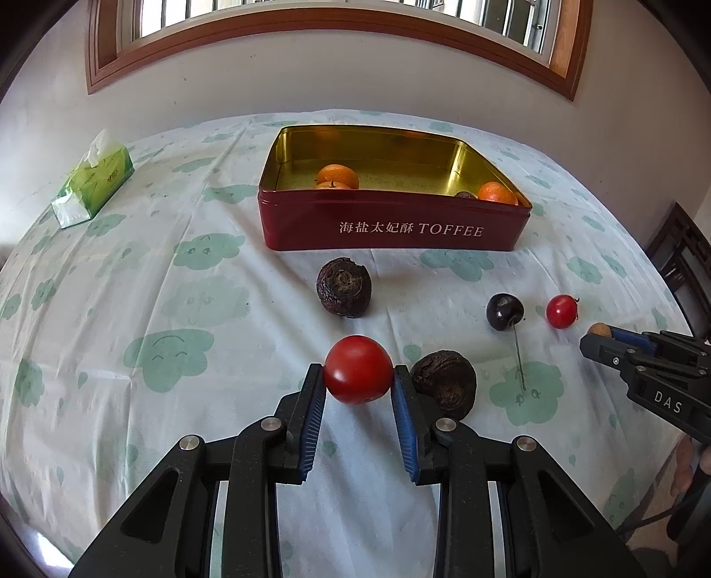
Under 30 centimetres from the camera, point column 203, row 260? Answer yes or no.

yes

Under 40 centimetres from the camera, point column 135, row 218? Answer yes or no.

yes

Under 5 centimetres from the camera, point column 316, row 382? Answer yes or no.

no

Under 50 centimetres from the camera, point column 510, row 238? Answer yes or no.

yes

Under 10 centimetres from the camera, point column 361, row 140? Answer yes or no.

no

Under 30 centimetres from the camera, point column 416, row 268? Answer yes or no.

yes

